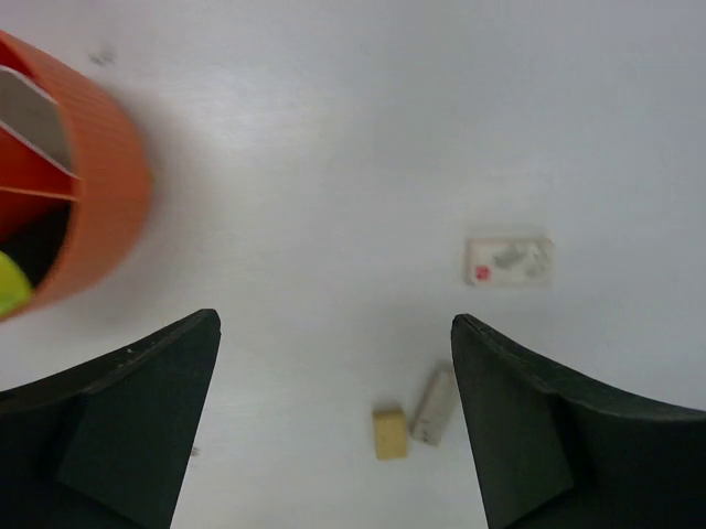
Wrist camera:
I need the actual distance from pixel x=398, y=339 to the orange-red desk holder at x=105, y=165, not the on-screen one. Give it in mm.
206 millimeters

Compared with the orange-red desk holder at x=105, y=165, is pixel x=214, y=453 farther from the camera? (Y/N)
Y

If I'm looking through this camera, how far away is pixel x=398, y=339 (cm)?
30.0 centimeters

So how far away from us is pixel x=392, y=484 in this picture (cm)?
31.9 centimeters

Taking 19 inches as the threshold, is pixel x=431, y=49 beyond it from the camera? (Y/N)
N

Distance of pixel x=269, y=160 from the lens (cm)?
27.9 centimeters

